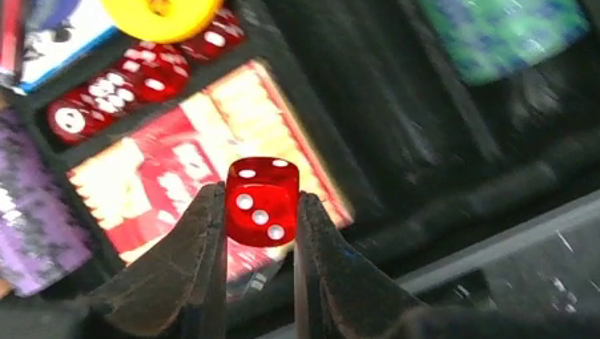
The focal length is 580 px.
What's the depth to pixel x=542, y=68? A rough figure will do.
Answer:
20cm
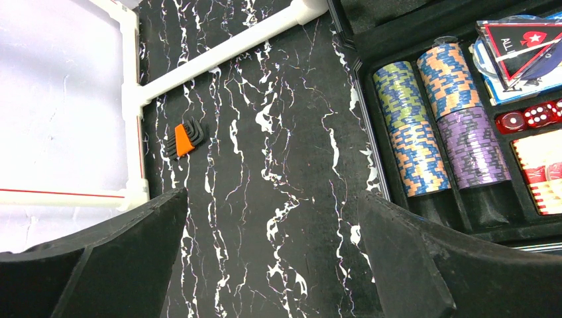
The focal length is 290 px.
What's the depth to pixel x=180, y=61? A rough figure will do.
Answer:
51cm
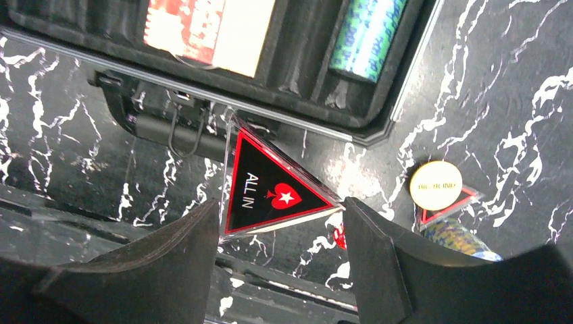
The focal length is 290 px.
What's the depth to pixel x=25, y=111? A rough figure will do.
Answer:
28cm
